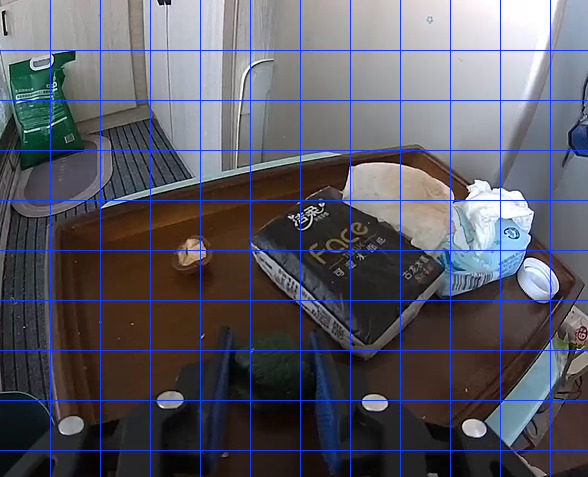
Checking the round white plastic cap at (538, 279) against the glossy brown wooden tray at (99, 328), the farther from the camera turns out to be the round white plastic cap.
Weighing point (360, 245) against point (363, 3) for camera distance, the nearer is point (360, 245).
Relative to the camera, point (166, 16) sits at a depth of 72.7cm.
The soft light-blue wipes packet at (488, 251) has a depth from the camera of 16.3cm.
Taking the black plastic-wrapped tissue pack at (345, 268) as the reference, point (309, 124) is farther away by 34.7cm.
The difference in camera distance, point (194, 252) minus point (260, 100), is -41.2cm.
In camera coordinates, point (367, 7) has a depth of 30.1cm.
